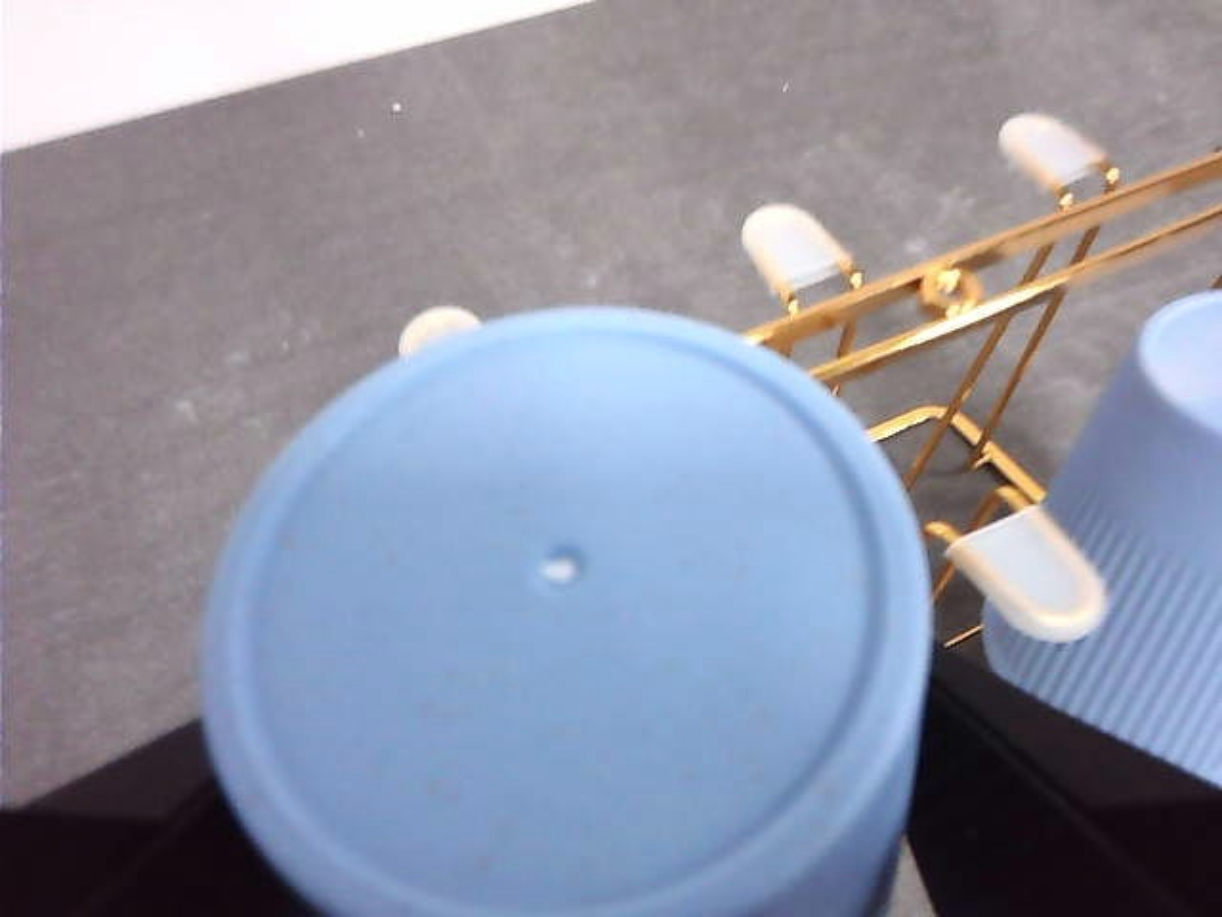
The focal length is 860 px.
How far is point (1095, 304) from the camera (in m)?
0.396
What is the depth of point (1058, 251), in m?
0.405
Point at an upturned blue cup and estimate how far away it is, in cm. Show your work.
Position in the image: (564, 612)
Opposite edges: (207, 612), (930, 612)
Size in pixels = 930 − 207 = 723 px
Physical size ≈ 6.3 cm
Depth = focal length × physical size / size in pixels = 860 × 6.3 / 723 = 7.5 cm
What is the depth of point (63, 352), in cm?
38.9
